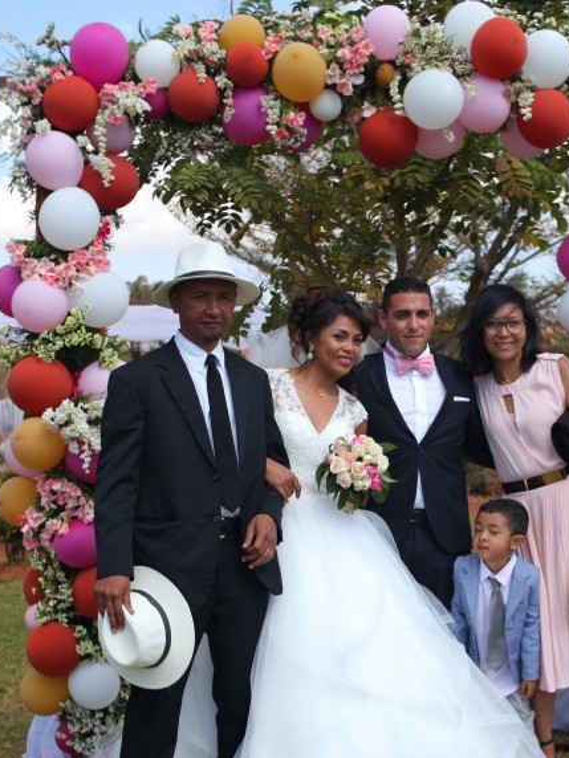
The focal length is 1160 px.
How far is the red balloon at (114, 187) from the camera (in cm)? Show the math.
Edges: (79, 185), (141, 185)
Physical size: about 30.7 cm
Size in pixels = 141 - 79 = 62 px
Distance from the camera = focal length * physical size / size in pixels = 1160 * 30.7 / 62 = 574.4 cm
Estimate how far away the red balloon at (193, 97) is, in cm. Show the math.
Edges: (193, 70), (193, 124)
Physical size: about 27.2 cm
Size in pixels = 124 - 70 = 54 px
Distance from the camera = focal length * physical size / size in pixels = 1160 * 27.2 / 54 = 584.3 cm
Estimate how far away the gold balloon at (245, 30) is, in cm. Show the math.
Edges: (219, 35), (266, 35)
Physical size: about 23.9 cm
Size in pixels = 266 - 219 = 47 px
Distance from the camera = focal length * physical size / size in pixels = 1160 * 23.9 / 47 = 589.9 cm
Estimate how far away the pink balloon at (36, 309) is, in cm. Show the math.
Edges: (10, 306), (69, 306)
Physical size: about 27.4 cm
Size in pixels = 69 - 10 = 59 px
Distance from the camera = focal length * physical size / size in pixels = 1160 * 27.4 / 59 = 538.7 cm
